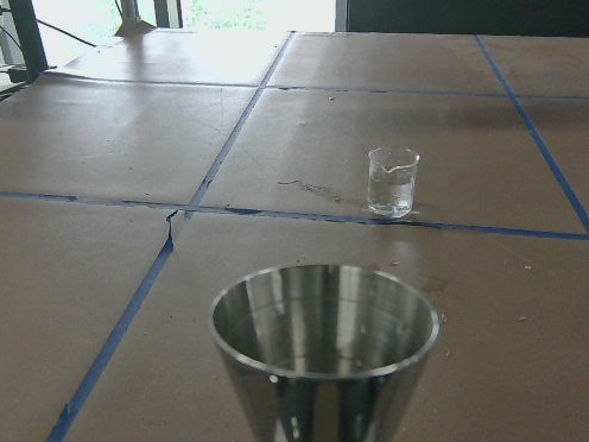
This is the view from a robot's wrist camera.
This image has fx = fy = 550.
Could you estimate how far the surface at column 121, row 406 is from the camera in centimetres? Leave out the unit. 36.3
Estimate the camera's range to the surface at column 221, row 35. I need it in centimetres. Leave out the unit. 122.0
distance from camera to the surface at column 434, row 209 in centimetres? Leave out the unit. 57.8
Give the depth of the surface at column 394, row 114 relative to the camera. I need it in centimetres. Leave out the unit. 80.7
